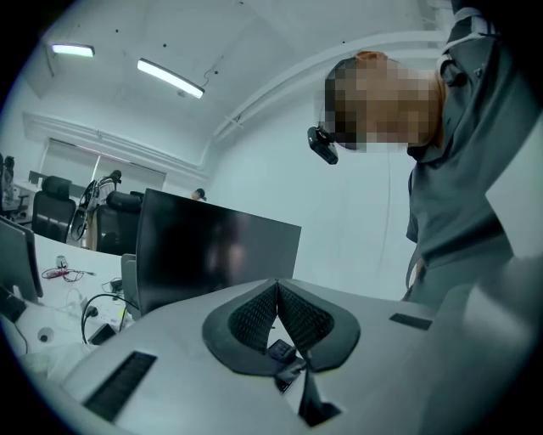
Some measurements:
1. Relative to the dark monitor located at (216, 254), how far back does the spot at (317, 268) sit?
I'd say 53.4 cm.
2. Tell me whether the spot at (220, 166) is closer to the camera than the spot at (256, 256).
no
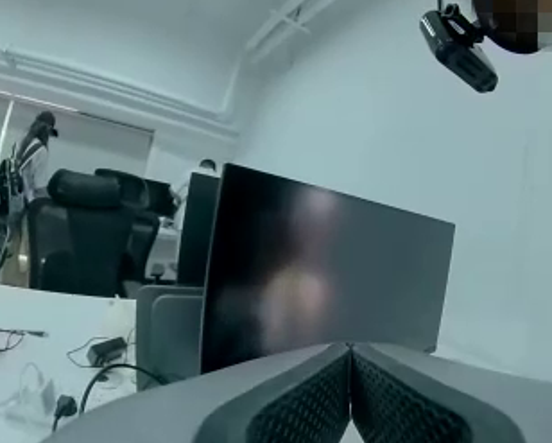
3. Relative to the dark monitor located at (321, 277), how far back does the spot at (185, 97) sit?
I'd say 220.0 cm.
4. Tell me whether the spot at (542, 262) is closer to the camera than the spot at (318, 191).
no
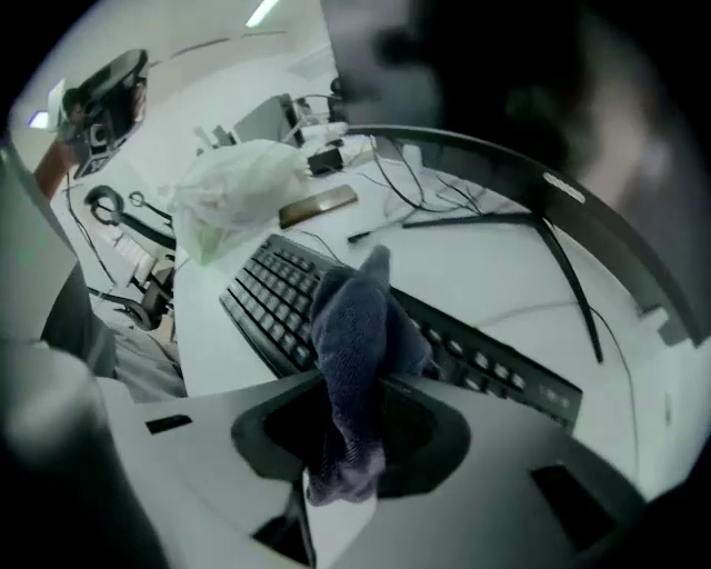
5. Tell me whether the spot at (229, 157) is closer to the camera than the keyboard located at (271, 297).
no
